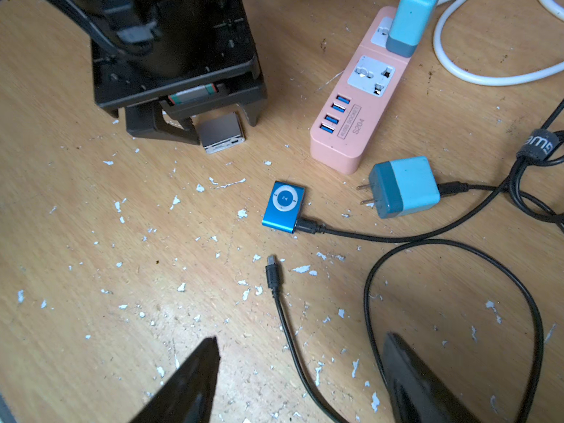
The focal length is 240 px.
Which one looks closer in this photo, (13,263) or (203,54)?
(203,54)

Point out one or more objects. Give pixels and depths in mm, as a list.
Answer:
- table (93, 240): 242 mm
- power strip (352, 119): 207 mm

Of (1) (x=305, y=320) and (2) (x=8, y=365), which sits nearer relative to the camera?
(1) (x=305, y=320)

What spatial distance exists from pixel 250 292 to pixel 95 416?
150 millimetres

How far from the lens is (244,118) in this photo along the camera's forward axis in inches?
10.12

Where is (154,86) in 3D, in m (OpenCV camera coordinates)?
(-0.078, -0.071, 0.152)

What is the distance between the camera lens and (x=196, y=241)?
228 millimetres

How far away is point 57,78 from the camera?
1.004 feet

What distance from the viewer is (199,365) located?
0.08 meters

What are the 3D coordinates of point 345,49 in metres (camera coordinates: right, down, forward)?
(0.071, -0.166, 0.264)

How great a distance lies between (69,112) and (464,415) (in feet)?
1.31

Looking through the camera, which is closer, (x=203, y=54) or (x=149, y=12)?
(x=149, y=12)

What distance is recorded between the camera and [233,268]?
0.22 metres

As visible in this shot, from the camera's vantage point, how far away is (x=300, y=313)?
19.9cm

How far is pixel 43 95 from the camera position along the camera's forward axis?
0.30 metres

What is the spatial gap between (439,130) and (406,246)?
4.48 inches

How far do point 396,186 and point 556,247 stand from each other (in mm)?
141

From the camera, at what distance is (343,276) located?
0.20 meters
